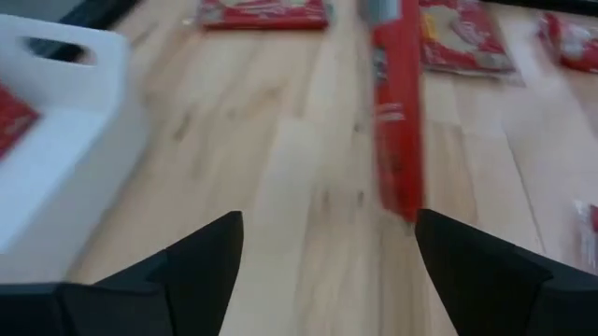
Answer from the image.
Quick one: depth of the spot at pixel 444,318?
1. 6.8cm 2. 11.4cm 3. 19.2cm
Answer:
3
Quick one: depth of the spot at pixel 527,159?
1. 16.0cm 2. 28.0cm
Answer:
2
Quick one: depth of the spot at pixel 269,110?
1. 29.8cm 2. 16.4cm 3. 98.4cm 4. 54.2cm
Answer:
1
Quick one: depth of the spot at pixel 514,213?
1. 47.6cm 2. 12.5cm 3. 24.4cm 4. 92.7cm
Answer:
3
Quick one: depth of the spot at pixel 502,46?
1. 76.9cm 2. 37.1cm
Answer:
2
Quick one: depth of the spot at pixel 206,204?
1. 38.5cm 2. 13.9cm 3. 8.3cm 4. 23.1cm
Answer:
4
